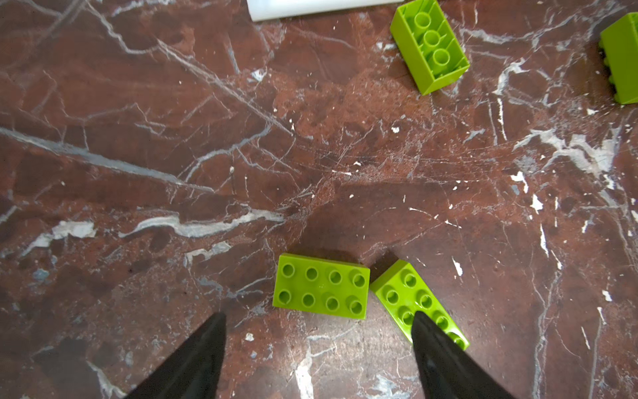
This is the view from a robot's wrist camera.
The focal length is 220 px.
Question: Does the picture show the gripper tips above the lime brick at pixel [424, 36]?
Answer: Nope.

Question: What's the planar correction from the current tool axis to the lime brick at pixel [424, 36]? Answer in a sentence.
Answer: Jog 8.5 cm right and 11.5 cm up.

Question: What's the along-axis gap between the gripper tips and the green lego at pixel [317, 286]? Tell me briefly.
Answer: Looks like 4.9 cm.

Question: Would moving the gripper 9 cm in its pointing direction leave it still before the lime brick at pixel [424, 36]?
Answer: yep

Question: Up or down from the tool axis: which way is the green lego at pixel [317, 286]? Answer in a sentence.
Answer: You'd move down.

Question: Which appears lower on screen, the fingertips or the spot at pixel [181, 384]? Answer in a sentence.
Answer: In the picture, the spot at pixel [181, 384] appears lower than the fingertips.

